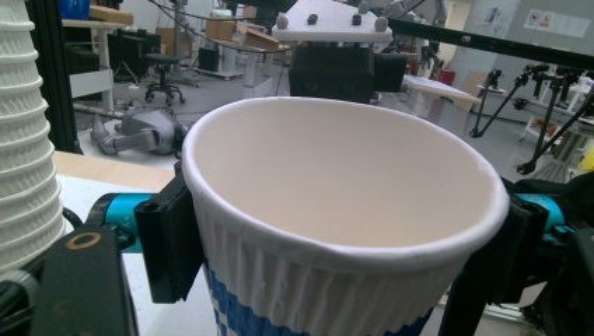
Operator: Give me the direct distance from the surface at x=146, y=42 to the surface at x=14, y=94. I need it in feet. Round it.
Robot: ~13 feet.
Operator: distance from camera to the surface at x=84, y=111 in feet? Round it.
Robot: ~8 feet.
Operator: Which of these two is further from the camera: the surface at x=14, y=94, the surface at x=94, y=128?
Robot: The surface at x=94, y=128.
Operator: What distance separates the surface at x=142, y=76 from the camera in feet? Round it.
Robot: ~12 feet.
